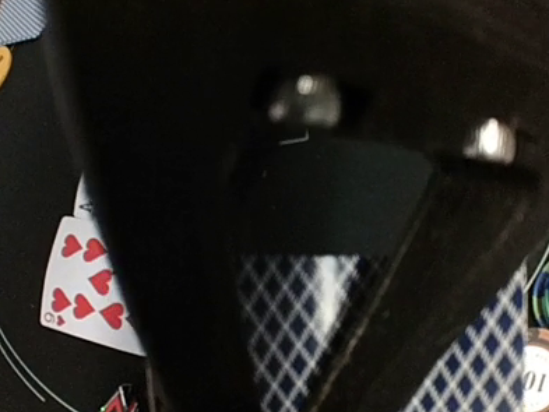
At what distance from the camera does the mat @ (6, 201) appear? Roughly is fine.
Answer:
27 cm.
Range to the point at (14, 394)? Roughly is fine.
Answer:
23 cm.
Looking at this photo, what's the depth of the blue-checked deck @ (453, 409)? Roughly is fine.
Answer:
6 cm.
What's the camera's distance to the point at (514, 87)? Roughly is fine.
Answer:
4 cm.
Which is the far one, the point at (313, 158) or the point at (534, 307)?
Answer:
The point at (313, 158).
